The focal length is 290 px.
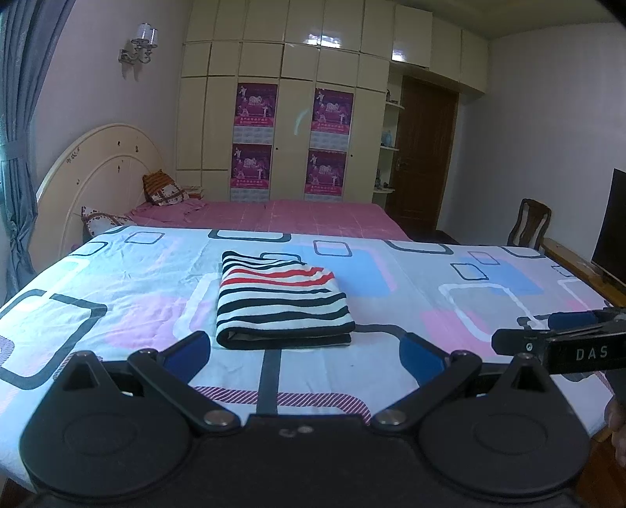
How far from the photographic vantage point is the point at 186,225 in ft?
5.473

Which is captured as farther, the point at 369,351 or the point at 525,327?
the point at 525,327

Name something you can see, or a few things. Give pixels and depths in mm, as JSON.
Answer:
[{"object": "cream headboard", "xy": [105, 164], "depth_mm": 1268}, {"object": "striped garment", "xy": [280, 301], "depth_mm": 469}, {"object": "wooden chair", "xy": [527, 226], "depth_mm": 2120}, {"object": "patterned sheet", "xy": [117, 281], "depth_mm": 517}, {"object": "pink cover", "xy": [273, 215], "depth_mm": 1878}, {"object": "wardrobe", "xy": [282, 117], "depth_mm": 2509}]

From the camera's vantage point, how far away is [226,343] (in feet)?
1.351

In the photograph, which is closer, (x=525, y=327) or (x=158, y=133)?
(x=525, y=327)

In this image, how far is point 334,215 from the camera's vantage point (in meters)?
2.018

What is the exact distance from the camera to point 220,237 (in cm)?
82.6

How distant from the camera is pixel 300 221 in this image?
5.965 ft

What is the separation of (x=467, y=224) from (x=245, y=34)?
3.234 meters

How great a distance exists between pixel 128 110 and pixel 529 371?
2.132 m

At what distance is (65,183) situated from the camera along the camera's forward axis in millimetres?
934

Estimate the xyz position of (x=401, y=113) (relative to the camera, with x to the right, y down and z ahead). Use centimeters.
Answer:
(110.8, -181.0, 297.1)

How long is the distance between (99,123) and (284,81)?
1792 mm

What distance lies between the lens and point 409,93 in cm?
288.0

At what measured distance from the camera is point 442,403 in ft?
0.217

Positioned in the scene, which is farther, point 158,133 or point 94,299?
point 158,133

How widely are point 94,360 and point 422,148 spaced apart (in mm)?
3783

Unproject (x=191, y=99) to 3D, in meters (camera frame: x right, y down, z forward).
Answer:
(-1.109, -1.591, 2.291)
